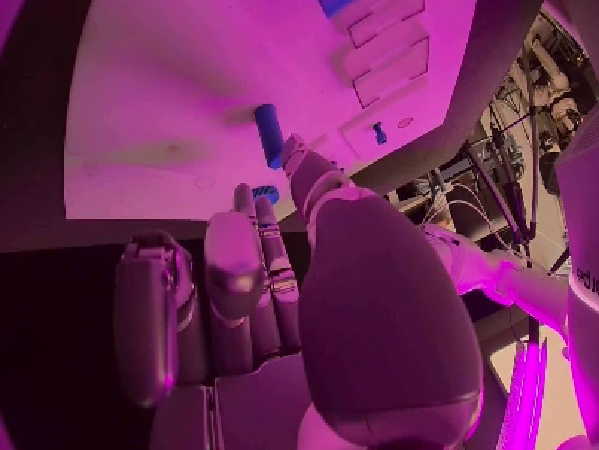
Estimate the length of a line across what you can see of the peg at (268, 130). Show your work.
Actual size ≈ 4.4 cm
Edges: (262, 105), (279, 168)
Size in the image = √((279 - 262)² + (168 - 105)²) = 65 px
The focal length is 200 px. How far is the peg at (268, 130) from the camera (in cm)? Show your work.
Depth = focal length · actual size / size in the image = 200 · 4.4 / 65 = 13.5 cm
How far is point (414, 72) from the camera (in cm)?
13.8
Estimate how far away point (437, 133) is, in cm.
34.0
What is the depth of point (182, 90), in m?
0.096
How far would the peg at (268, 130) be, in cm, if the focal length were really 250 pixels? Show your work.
Depth = focal length · actual size / size in the image = 250 · 4.4 / 65 = 16.9 cm
